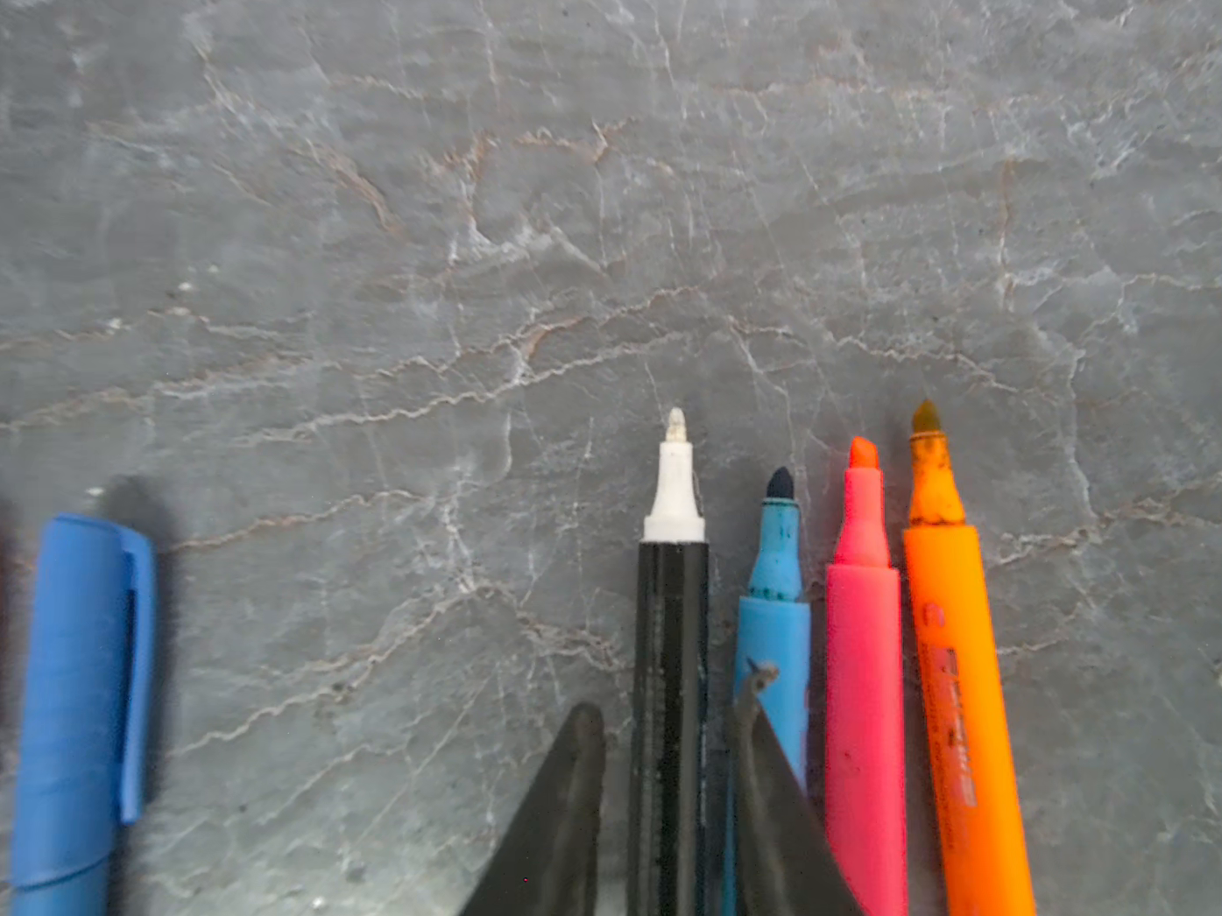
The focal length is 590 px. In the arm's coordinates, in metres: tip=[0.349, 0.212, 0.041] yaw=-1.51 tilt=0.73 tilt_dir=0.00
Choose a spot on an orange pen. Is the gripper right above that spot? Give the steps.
Orange pen: at (983, 842)
Spot straight below the gripper: (653, 719)
Gap right in the image ≈ 0.063 m
Gap up in the image ≈ -0.021 m
Image right, in the arm's axes = (cos(yaw), sin(yaw)) = (cos(-1.51), sin(-1.51)) = (0.061, -0.998)
Image up, in the arm's axes = (-sin(yaw), cos(yaw)) = (0.998, 0.061)
Move = gap right × image right + gap up × image up = 0.063 × (0.061, -0.998) + (-0.021) × (0.998, 0.061) = (-0.017, -0.064) m
Target = tip + move = (0.349, 0.212) + (-0.017, -0.064) = (0.332, 0.148) m
Distance to move = √((-0.017)² + (-0.064)²) = 0.066 m
Lined up (within 0.02 m)? 0.066 ≥ 0.02, so no
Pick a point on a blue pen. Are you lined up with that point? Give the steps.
Blue pen: at (95, 575)
Spot straight below the gripper: (653, 719)
Gap right in the image ≈ -0.105 m
Gap up in the image ≈ 0.022 m
Image right, in the arm's axes = (cos(yaw), sin(yaw)) = (cos(-1.51), sin(-1.51)) = (0.061, -0.998)
Image up, in the arm's axes = (-sin(yaw), cos(yaw)) = (0.998, 0.061)
Move = gap right × image right + gap up × image up = -0.105 × (0.061, -0.998) + 0.022 × (0.998, 0.061) = (0.016, 0.106) m
Target = tip + move = (0.349, 0.212) + (0.016, 0.106) = (0.365, 0.318) m
Distance to move = √(0.016² + 0.106²) = 0.107 m
Lined up (within 0.02 m)? 0.107 ≥ 0.02, so no
